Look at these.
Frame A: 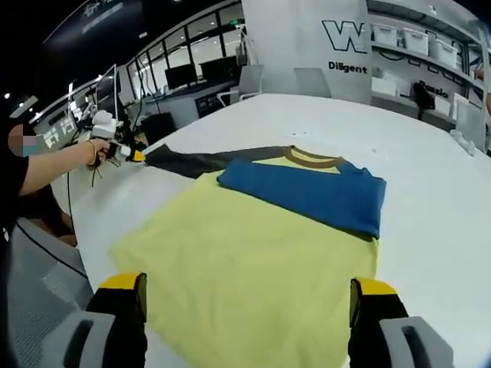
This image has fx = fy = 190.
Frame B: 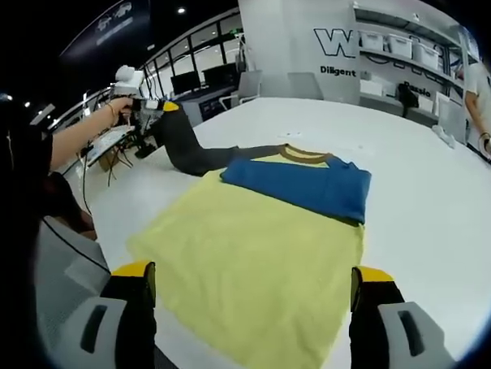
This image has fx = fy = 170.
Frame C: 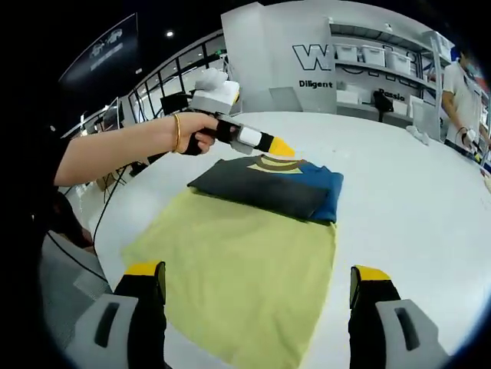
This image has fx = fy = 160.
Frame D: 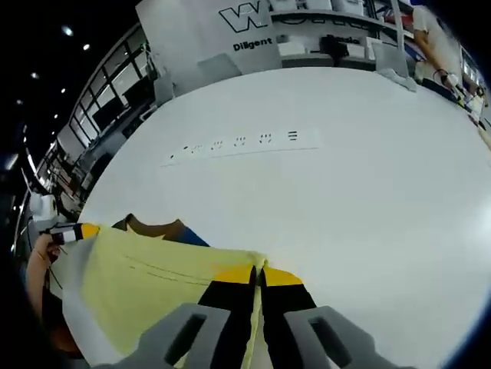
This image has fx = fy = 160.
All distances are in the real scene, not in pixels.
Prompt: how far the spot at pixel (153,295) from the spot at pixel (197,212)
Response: approx 0.113 meters

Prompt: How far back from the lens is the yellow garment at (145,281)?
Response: Roughly 0.131 meters.

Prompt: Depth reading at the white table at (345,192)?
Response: About 0.155 meters from the camera.

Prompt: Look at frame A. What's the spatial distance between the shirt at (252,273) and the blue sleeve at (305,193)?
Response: Straight line: 0.160 meters.

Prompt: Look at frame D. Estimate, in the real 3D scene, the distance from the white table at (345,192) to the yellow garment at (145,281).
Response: I get 0.241 meters.

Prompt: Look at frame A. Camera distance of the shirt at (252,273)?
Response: Estimated at 0.203 meters.

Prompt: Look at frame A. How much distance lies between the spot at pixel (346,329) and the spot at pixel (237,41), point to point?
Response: Looks like 3.914 meters.

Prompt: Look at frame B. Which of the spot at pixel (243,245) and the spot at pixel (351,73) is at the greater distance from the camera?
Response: The spot at pixel (351,73) is the farther one.

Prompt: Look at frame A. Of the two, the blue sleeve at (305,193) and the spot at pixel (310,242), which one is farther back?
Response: The farther one is the blue sleeve at (305,193).

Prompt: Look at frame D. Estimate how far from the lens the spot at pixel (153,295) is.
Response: 0.118 meters, roughly.

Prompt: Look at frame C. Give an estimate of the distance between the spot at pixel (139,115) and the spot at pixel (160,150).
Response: Around 6.626 meters, point to point.

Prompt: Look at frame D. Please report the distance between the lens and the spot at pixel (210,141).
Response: Close to 0.283 meters.

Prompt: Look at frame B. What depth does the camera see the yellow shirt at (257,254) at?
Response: Roughly 0.223 meters.

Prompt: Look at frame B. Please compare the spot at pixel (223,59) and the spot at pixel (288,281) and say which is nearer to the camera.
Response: The spot at pixel (288,281) sits closer.

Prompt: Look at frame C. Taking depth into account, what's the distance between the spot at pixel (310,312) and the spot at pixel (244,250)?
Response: I get 0.132 meters.

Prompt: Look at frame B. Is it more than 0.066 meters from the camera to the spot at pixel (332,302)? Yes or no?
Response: Yes.

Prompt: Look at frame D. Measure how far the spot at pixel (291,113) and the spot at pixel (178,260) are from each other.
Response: Just about 0.300 meters.

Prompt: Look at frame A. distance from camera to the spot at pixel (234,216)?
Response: I'd say 0.286 meters.

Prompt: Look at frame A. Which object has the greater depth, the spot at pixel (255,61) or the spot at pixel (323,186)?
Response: It would be the spot at pixel (255,61).

